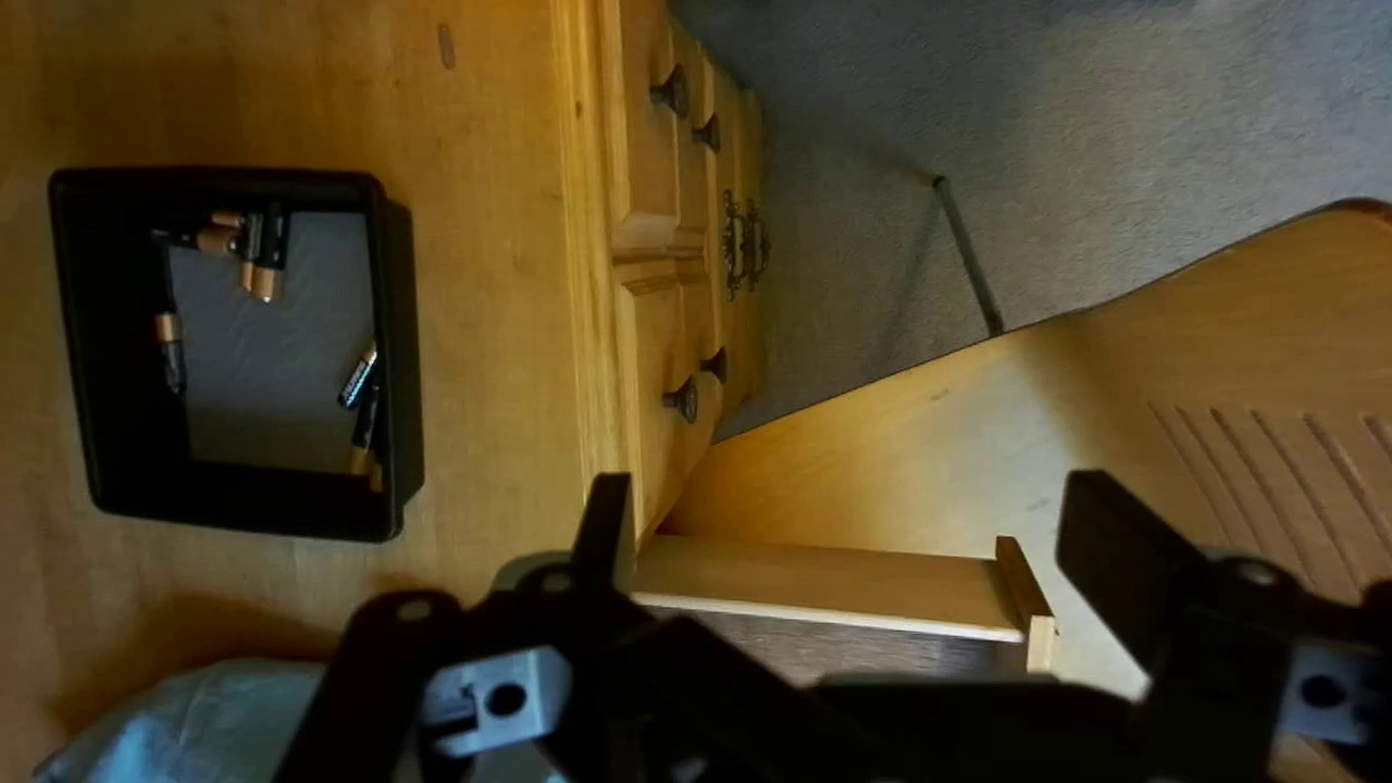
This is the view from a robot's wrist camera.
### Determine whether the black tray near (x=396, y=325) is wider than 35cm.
No.

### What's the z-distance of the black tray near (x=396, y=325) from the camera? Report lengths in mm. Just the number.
375

